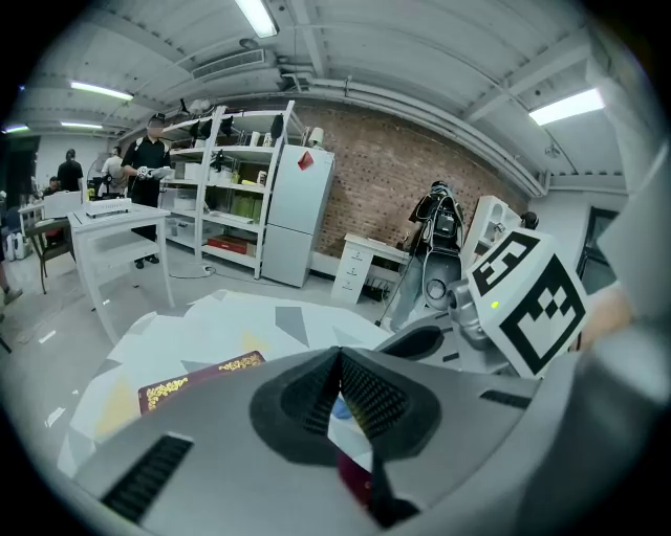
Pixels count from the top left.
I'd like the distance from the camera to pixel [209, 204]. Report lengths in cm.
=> 172.6 centimetres
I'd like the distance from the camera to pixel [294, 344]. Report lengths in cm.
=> 26.6 centimetres
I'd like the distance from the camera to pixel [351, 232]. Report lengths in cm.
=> 215.2 centimetres
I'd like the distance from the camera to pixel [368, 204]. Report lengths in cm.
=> 200.3 centimetres
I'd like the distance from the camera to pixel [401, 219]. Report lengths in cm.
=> 201.8 centimetres
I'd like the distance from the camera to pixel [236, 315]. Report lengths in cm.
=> 28.5 centimetres
